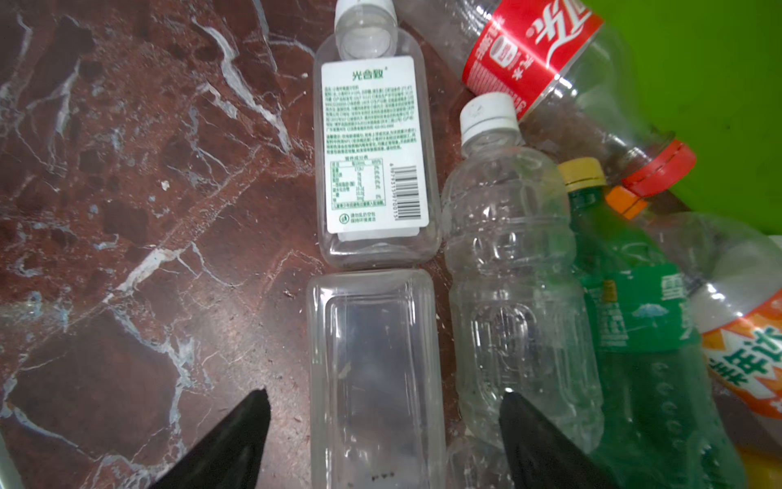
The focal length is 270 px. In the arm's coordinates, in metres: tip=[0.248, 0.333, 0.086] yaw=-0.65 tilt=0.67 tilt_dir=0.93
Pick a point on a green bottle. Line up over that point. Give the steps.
Green bottle: at (664, 445)
Going straight down, the gripper lands at: (378, 391)
Error right in the image ~ 0.112 m
Error up in the image ~ -0.018 m
Image right, in the arm's axes = (cos(yaw), sin(yaw)) = (cos(-0.65), sin(-0.65)) = (0.796, -0.605)
Image up, in the arm's axes = (-sin(yaw), cos(yaw)) = (0.605, 0.796)
Move = error right * image right + error up * image up = 0.112 * (0.796, -0.605) + (-0.018) * (0.605, 0.796) = (0.078, -0.082) m
Goal = tip + move = (0.248, 0.333) + (0.078, -0.082) = (0.326, 0.251) m
Length of the move = sqrt(0.078**2 + (-0.082)**2) = 0.113 m
Lined up already (within 0.02 m)? 0.113 >= 0.02, so no
